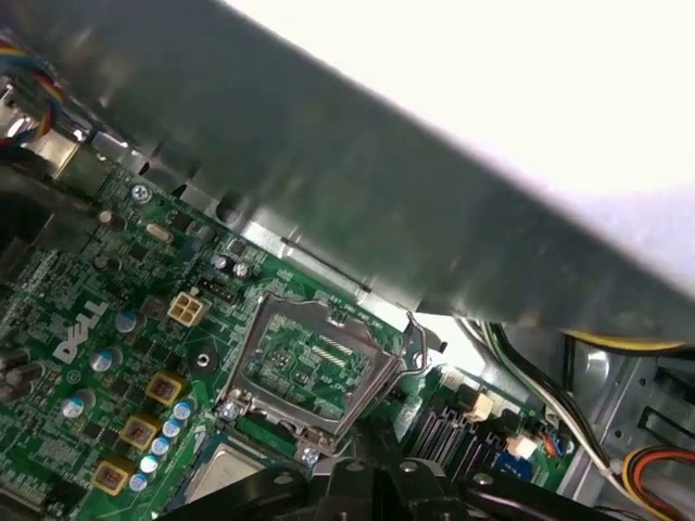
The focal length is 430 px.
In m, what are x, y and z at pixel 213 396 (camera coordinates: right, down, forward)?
(-0.053, 0.052, 0.169)

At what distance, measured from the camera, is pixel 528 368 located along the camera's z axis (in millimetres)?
181

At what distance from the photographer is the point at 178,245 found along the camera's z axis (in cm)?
17.3

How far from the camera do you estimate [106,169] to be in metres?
0.169

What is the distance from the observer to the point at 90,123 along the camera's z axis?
174mm

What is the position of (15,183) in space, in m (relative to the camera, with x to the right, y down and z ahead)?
(-0.106, -0.026, 0.135)

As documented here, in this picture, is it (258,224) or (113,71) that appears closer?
(113,71)

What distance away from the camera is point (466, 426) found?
173mm

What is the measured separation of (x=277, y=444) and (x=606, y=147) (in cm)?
16.3

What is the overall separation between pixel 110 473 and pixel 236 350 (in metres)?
0.062

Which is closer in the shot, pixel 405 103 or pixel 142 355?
pixel 405 103

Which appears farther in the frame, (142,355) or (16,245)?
(142,355)

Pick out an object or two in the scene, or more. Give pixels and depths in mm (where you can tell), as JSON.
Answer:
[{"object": "metal load plate", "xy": [311, 364], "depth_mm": 175}, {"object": "cpu", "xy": [230, 473]}]

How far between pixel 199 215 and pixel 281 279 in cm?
4.3

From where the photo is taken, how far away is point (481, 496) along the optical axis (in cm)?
9.5

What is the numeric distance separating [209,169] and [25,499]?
0.471 feet

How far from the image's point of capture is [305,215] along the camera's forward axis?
0.359 ft

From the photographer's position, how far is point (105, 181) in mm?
171
